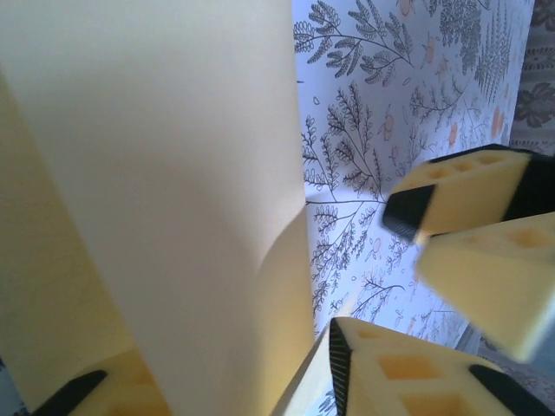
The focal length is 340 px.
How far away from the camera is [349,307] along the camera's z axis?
18.6 centimetres

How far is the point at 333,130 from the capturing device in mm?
143

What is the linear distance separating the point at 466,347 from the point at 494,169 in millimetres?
534

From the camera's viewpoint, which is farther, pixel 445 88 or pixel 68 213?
pixel 445 88

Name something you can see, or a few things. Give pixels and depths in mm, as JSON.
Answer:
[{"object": "paper", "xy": [173, 173], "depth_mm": 84}]

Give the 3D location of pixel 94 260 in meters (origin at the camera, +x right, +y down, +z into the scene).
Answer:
(-0.041, 0.012, 0.075)

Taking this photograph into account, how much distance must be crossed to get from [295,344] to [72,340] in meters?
0.10

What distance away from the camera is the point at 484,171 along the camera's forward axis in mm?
140

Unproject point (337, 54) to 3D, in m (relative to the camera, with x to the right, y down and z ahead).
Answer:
(0.023, -0.062, 0.135)

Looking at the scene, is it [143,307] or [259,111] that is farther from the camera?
[259,111]

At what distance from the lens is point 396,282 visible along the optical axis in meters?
0.24

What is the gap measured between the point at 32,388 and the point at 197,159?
0.206 ft

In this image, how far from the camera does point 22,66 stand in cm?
5.9

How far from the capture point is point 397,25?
0.17 m

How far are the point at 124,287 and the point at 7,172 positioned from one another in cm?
3.4

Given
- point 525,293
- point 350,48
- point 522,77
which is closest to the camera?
point 525,293

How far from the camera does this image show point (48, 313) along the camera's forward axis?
0.230 feet

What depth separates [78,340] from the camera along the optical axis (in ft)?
0.25
